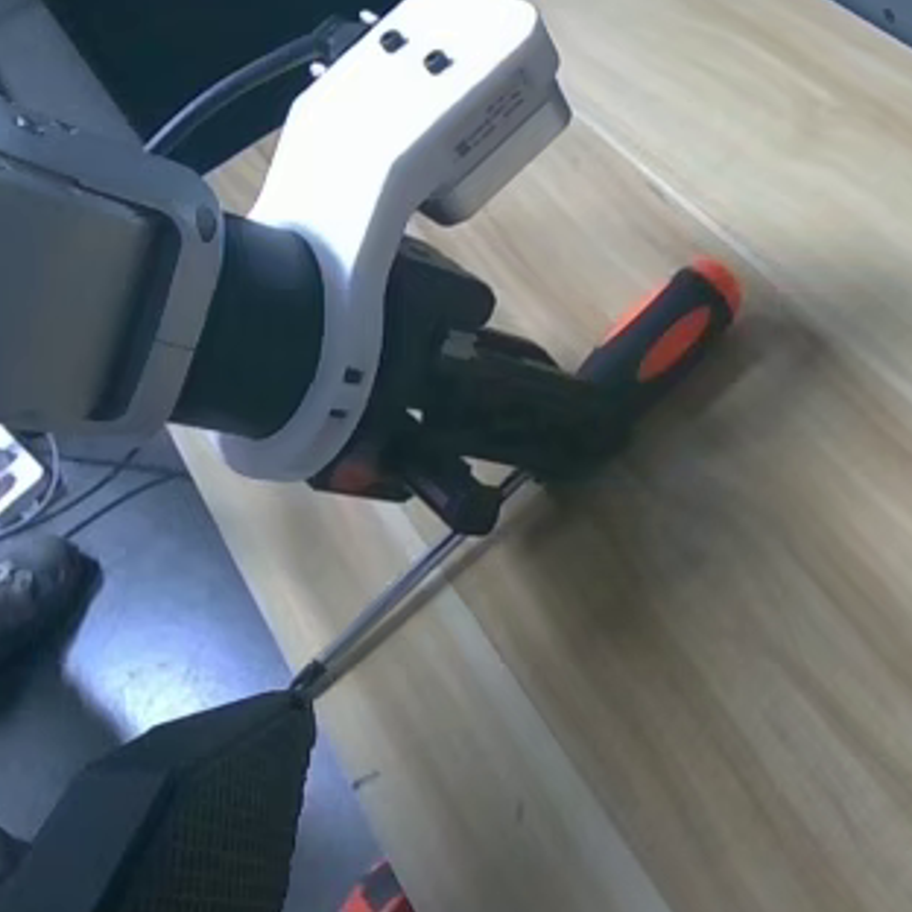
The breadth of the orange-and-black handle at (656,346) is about 25 mm.
